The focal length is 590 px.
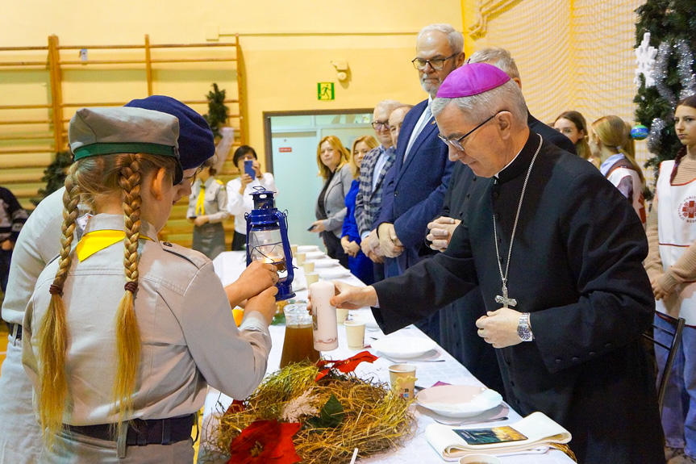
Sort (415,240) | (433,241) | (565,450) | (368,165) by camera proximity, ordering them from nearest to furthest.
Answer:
(565,450)
(433,241)
(415,240)
(368,165)

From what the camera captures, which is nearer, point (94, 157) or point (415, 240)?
point (94, 157)

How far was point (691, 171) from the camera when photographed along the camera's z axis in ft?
10.2

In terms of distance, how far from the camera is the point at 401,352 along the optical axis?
77.4 inches

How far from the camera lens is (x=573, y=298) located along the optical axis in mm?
1571

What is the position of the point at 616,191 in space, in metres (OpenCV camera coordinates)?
(0.69, -0.10, 1.52)

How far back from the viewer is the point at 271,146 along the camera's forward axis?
26.1 feet

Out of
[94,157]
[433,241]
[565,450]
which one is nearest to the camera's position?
[94,157]

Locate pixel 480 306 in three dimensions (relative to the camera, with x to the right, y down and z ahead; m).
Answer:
(0.55, 0.31, 2.46)

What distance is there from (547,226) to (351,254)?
3.23 m

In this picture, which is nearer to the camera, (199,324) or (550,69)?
(199,324)

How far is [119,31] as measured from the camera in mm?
7492

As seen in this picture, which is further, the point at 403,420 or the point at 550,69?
the point at 550,69

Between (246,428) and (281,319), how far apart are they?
1.25 metres

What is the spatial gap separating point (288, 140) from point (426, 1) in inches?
108

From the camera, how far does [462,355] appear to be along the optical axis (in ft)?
8.13

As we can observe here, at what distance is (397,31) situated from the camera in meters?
8.03

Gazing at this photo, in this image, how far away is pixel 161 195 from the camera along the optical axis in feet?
3.71

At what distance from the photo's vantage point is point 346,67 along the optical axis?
7945mm

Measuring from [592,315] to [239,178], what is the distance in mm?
5597

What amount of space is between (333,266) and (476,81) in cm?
274

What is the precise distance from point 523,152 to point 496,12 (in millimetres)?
6361

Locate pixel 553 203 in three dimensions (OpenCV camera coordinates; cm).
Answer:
(54, -7, 157)
